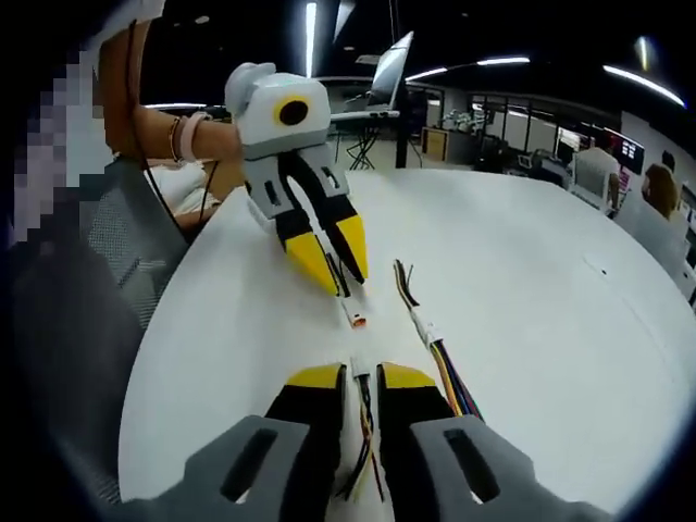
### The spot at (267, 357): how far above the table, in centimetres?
0.0

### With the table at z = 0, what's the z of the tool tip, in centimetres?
1.5

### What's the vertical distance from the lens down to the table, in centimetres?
13.6

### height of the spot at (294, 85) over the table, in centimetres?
16.6

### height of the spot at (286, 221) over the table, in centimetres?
6.8

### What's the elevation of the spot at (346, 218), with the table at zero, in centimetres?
6.3

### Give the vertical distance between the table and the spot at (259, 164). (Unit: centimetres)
10.5

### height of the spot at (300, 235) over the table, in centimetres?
6.1

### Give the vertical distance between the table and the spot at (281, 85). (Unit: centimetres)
16.7

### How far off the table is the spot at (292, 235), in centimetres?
6.2

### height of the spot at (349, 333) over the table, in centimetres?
0.0

